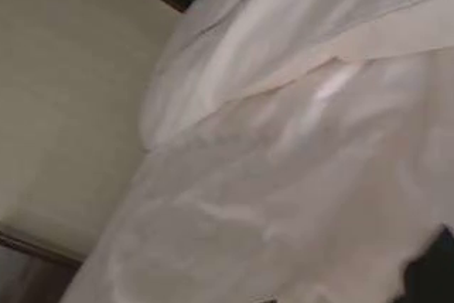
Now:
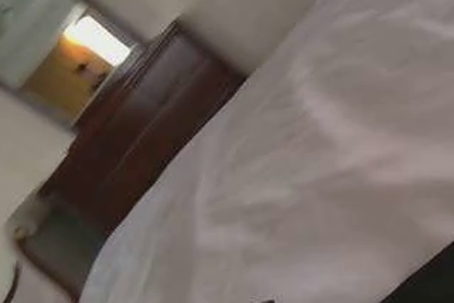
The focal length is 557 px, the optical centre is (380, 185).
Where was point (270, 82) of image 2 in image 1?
[92, 282]
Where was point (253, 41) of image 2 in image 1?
[88, 225]
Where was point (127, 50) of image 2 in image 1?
out of view
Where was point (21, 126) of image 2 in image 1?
out of view
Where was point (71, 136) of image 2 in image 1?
out of view
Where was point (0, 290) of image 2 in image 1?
out of view
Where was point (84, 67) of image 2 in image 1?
out of view
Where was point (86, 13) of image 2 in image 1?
out of view
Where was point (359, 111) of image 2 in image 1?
out of view
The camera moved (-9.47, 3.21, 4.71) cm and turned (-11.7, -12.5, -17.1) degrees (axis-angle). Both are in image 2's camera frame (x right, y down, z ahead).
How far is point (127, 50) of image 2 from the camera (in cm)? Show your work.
Same point in image 1: out of view, so can't triangulate
Depth ≈ 309.9 cm
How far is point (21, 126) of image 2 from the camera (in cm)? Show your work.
Same point in image 1: out of view, so can't triangulate
Depth ≈ 307.7 cm
